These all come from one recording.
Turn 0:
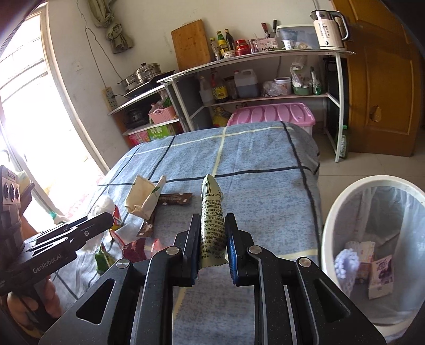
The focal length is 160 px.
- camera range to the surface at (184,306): 5.5 in.
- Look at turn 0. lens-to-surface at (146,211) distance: 9.5 in.
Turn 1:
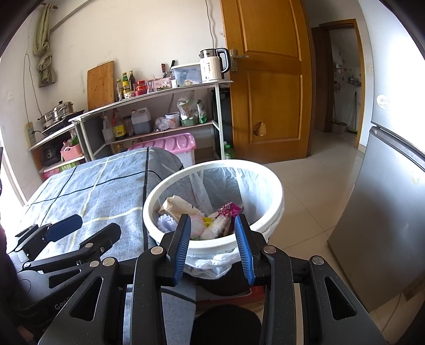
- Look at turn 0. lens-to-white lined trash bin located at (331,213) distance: 6.4 in.
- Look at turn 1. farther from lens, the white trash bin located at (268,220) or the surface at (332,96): The surface at (332,96).
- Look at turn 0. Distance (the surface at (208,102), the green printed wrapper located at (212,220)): 48.8 in.
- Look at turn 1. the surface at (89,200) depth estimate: 12.1 in.
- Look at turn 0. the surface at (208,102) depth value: 46.2 in.
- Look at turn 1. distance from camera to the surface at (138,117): 45.7 in.
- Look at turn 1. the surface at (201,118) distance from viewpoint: 49.6 in.
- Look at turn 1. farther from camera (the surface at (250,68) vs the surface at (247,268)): The surface at (250,68).
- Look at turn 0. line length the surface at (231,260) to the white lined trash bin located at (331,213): 6.5 in.
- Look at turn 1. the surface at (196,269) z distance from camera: 7.6 in.
